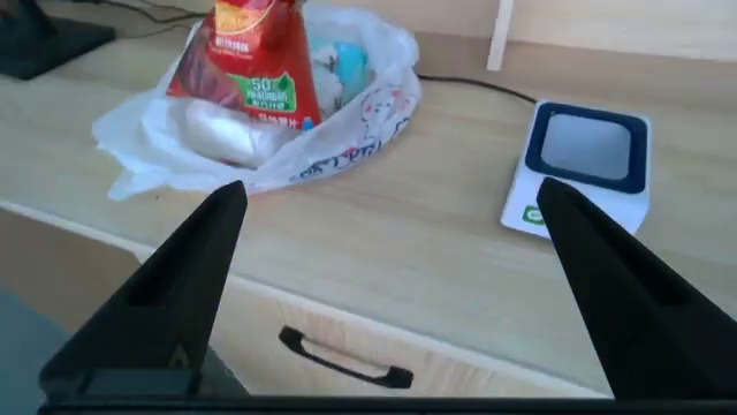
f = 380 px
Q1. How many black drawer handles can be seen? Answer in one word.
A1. One

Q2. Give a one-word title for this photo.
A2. Countertop

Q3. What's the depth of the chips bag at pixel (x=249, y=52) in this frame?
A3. Looking through the camera, the chips bag at pixel (x=249, y=52) is about 29.9 centimetres away.

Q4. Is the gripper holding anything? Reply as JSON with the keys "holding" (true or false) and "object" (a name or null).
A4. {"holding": false, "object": null}

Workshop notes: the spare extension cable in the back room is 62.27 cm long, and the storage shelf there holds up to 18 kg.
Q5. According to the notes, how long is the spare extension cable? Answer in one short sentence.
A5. The spare extension cable is 62.27 cm long.

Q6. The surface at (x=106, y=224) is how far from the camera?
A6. Relative to the camera, the surface at (x=106, y=224) sits at a depth of 34.7 centimetres.

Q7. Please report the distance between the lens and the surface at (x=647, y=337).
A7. From the viewpoint of this photo, the surface at (x=647, y=337) is 7.6 centimetres away.

